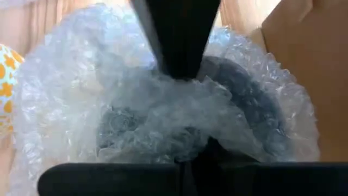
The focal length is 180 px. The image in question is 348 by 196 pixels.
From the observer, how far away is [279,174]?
0.118 feet

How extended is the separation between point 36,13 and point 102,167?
200 mm

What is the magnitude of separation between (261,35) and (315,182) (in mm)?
174

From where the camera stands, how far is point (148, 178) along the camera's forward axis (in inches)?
1.40

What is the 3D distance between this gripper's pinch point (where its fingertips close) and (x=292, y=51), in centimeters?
13.0

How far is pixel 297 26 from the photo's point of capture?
0.158m

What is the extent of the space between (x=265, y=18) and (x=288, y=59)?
51mm

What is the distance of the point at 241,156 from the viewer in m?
0.062

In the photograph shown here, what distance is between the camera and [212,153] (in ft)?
0.214

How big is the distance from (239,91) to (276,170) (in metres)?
0.065

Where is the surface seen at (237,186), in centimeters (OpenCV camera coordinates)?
(1.6, 2.2, 4.4)

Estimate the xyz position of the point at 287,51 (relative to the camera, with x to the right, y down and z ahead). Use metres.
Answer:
(0.109, -0.046, 0.168)

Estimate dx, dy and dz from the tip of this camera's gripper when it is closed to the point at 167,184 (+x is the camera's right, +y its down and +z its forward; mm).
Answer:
(-12, -1, -73)

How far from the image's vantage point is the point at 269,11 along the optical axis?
7.30 inches

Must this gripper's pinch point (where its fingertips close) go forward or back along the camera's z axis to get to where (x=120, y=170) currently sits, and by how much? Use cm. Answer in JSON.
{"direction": "back", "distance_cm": 7.4}

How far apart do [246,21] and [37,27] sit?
0.203 m

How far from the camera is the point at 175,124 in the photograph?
80 mm

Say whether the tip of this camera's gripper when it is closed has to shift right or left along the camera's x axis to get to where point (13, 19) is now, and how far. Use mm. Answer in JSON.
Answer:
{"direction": "left", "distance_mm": 161}

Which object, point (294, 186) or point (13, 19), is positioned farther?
point (13, 19)

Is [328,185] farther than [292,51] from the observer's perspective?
No

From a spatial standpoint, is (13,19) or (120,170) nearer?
(120,170)

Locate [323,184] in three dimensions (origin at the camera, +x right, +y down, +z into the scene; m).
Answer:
(0.032, 0.018, 0.037)

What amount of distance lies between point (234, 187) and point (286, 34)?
0.175 meters

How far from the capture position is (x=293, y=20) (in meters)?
0.161

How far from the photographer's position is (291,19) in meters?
0.162
